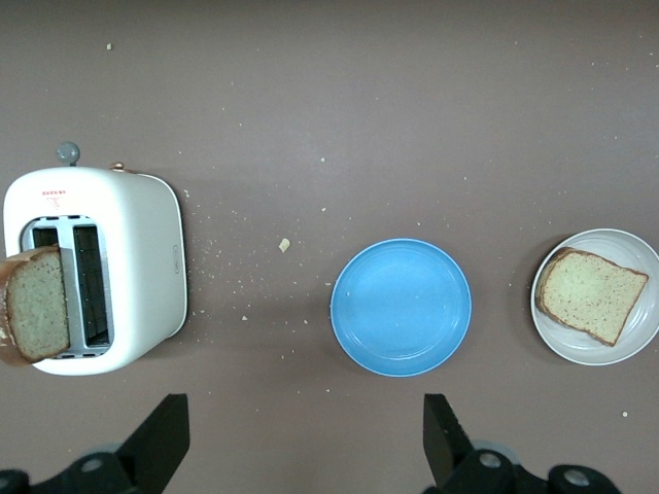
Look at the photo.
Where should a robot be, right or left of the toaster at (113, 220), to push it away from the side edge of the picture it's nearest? left
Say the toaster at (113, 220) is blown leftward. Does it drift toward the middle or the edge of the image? the edge
